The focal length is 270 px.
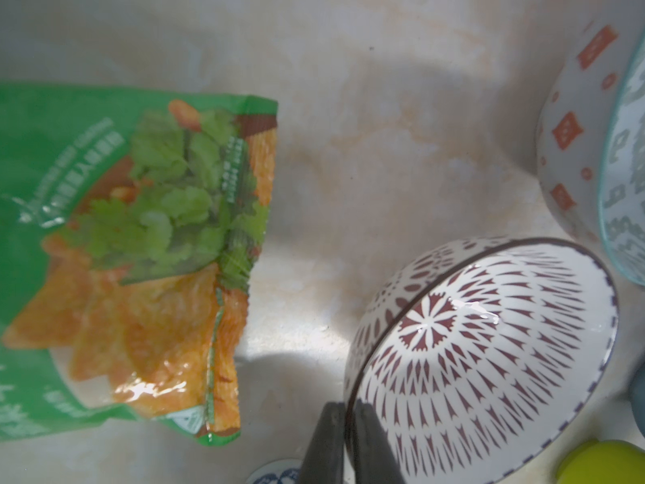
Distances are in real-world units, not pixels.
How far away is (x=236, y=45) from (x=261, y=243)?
64mm

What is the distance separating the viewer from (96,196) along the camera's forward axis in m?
0.07

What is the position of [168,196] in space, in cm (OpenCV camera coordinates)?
(-4.3, -1.2, 8.0)

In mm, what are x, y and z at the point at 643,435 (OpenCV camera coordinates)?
(284, 160, 212)

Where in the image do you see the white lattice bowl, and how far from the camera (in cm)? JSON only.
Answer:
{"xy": [488, 356], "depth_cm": 12.8}

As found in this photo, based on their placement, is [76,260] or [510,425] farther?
[510,425]

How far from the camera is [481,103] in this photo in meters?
0.12

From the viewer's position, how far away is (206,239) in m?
0.09

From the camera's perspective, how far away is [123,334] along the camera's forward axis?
0.08m

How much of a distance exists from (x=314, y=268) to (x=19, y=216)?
9.2 centimetres

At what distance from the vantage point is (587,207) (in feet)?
0.28

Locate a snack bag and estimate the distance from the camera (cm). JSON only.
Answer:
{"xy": [90, 251], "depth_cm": 7.4}

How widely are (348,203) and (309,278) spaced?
0.124 feet

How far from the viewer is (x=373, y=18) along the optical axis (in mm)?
102

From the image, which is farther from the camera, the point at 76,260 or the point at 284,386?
the point at 284,386

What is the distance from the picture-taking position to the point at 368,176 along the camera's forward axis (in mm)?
120

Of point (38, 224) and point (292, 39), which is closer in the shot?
point (38, 224)

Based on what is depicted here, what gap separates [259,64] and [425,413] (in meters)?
0.16

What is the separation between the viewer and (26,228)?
0.224 feet
